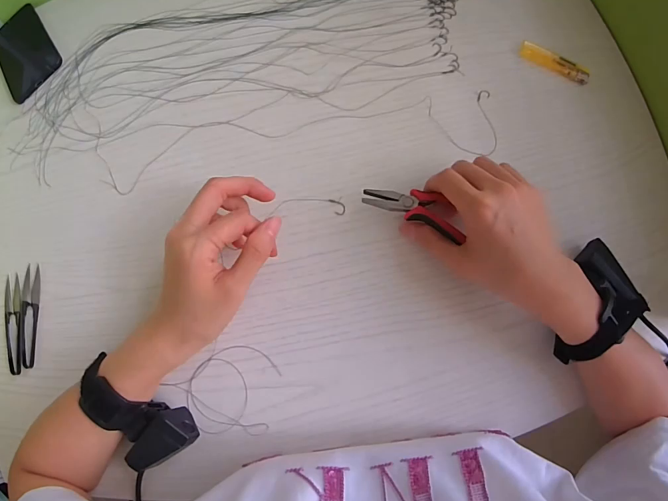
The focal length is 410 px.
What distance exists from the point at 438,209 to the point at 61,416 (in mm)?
336

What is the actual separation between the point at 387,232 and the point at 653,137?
0.335 m

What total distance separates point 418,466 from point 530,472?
0.266 feet

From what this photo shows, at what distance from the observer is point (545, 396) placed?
305 millimetres

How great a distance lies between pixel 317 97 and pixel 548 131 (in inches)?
8.70

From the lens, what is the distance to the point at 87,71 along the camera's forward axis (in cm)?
35.3

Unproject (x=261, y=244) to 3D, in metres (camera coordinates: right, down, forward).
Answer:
(-0.048, -0.003, 0.268)

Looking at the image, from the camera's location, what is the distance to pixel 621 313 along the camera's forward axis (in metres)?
0.255

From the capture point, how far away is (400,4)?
360 mm

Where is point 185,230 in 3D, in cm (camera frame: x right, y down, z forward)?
(-9.9, -1.2, 25.9)

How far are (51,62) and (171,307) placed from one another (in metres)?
0.346

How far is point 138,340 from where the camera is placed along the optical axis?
0.888ft

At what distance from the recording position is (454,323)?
0.313 meters

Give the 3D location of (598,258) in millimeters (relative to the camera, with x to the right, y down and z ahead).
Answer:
(224, 13, 294)

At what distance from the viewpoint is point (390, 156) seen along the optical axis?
0.336 meters

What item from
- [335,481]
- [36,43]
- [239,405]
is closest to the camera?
[335,481]

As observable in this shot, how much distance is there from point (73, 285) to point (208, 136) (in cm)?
18.8

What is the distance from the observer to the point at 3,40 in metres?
0.358

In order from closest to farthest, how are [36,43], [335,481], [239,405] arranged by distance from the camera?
[335,481] < [239,405] < [36,43]

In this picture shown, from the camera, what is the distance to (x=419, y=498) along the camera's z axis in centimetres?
22.1

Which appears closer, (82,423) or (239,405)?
(82,423)

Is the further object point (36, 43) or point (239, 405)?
point (36, 43)
